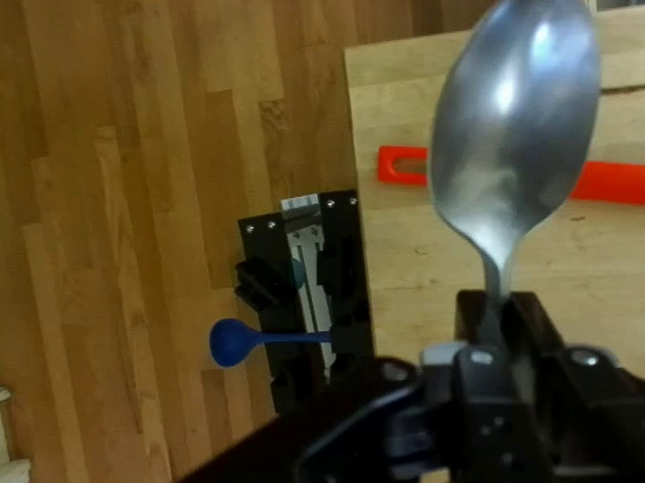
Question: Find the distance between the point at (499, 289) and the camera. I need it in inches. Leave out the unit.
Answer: 6.4

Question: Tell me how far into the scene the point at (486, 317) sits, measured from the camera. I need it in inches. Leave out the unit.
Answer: 5.7

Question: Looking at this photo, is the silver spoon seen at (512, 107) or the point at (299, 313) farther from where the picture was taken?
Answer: point at (299, 313)

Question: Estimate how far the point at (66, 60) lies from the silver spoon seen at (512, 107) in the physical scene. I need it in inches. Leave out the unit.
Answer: 57.9

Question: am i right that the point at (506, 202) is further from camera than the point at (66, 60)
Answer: no

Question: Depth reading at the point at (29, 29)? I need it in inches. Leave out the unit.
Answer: 57.0

